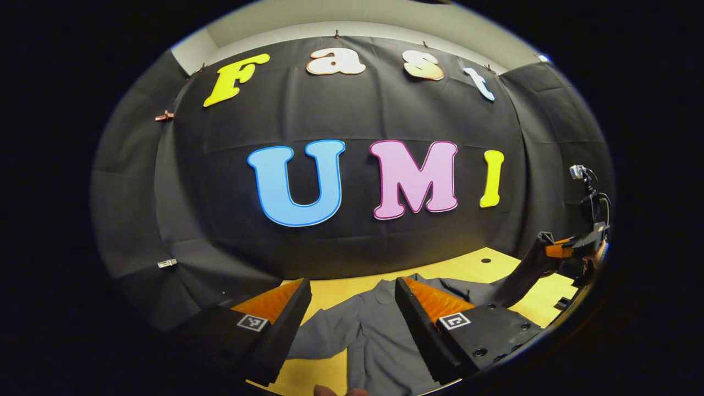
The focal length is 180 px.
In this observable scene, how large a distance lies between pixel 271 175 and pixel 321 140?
0.218m

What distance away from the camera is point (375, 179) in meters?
0.604

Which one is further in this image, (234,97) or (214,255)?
(214,255)

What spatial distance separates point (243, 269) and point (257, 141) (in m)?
0.607

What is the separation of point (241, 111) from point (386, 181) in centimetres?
63.7

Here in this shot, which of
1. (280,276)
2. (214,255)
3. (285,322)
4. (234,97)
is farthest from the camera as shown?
(280,276)

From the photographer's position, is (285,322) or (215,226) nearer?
(285,322)

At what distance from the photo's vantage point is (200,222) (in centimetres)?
53.6

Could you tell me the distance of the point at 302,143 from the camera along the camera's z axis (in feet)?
1.816

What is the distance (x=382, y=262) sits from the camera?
708 millimetres

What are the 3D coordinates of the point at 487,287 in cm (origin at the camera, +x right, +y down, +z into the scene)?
(51.6, 36.6, 44.3)

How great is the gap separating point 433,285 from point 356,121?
0.752 m

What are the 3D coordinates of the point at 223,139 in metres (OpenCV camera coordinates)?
(-0.483, -0.272, 0.498)

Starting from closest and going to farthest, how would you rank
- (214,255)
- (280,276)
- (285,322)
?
(285,322) → (214,255) → (280,276)

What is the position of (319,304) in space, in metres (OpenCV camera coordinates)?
(-0.115, 0.421, 0.532)

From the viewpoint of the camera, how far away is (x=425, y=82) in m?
0.555

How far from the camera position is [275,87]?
1.628ft

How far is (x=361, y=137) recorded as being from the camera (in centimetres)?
57.4

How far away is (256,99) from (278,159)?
309 mm

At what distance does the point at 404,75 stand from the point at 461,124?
0.348 meters

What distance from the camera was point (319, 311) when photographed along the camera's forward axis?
471 millimetres

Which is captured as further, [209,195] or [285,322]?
[209,195]

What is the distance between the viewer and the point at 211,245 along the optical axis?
1.839 ft
